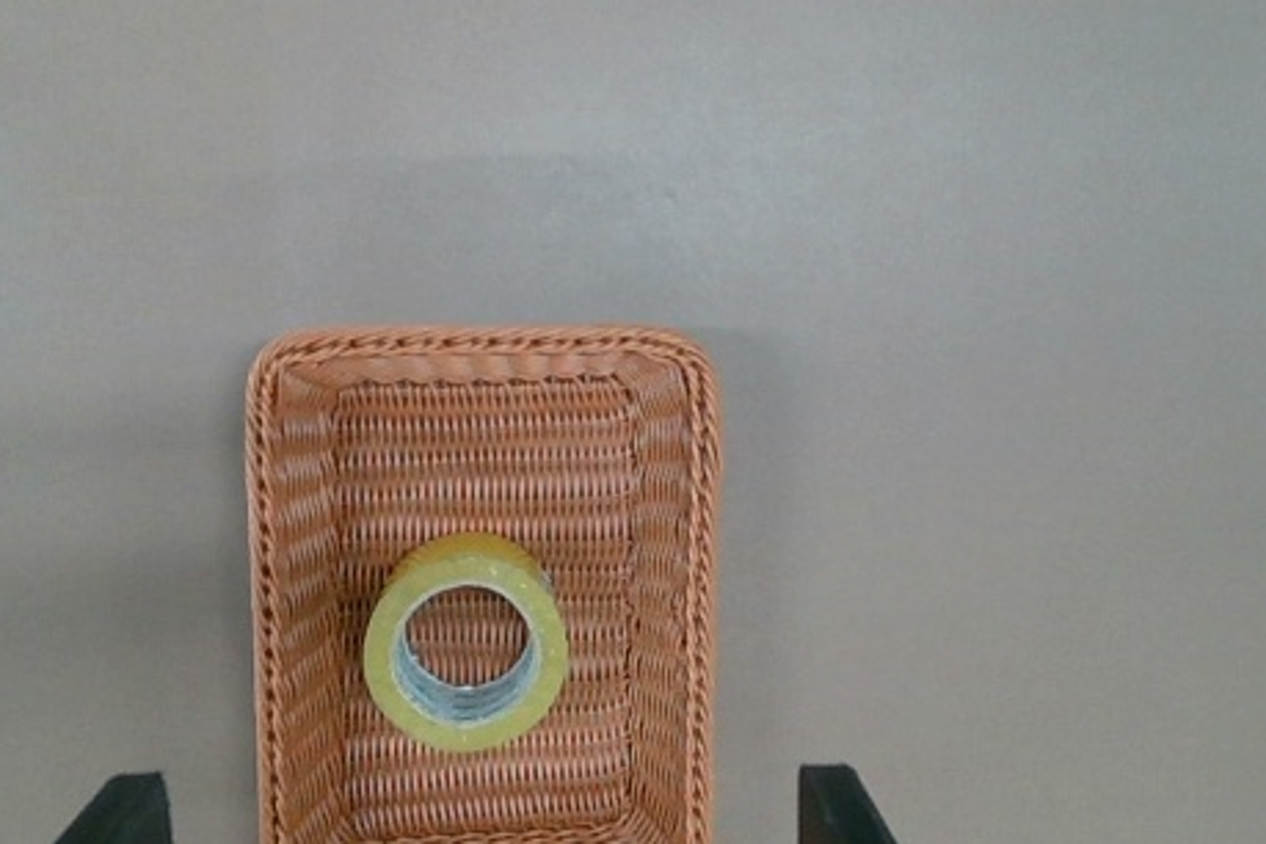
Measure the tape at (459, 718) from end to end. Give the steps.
Actual size ~ 11.9 cm
Opposite edges: (466, 533), (466, 751)
Apparent size = 751 - 533 = 218 px
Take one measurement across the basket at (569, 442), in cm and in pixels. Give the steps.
Actual size ~ 24.2 cm
Opposite edges: (257, 637), (710, 637)
Apparent size = 710 - 257 = 453 px
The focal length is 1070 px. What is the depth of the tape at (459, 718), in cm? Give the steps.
Depth = focal length * actual size / apparent size = 1070 * 11.9 / 218 = 58.4 cm
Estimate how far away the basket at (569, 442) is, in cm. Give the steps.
Depth = focal length * actual size / apparent size = 1070 * 24.2 / 453 = 57.2 cm
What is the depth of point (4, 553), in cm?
60.9
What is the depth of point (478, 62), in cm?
58.5
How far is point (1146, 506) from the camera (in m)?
0.630
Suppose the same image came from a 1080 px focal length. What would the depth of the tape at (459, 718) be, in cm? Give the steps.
Depth = focal length * actual size / apparent size = 1080 * 11.9 / 218 = 59.0 cm
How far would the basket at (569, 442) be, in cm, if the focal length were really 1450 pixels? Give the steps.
Depth = focal length * actual size / apparent size = 1450 * 24.2 / 453 = 77.5 cm
